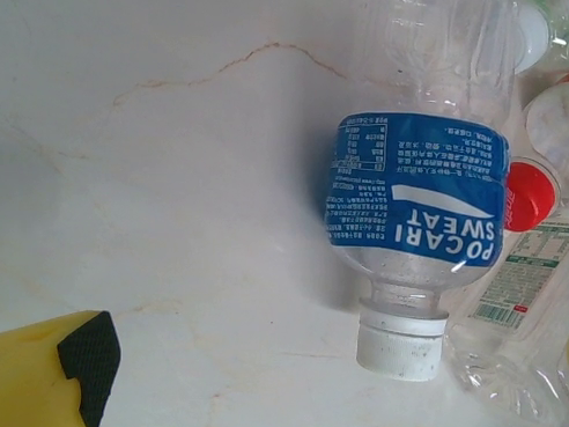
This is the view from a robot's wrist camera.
From this vantage point, how far off is the blue label at pixel (416, 178)? Report lengths in mm.

145

Planning a pinch grasp on the blue label at pixel (416, 178): how wide is it? Report lengths in mm.

60

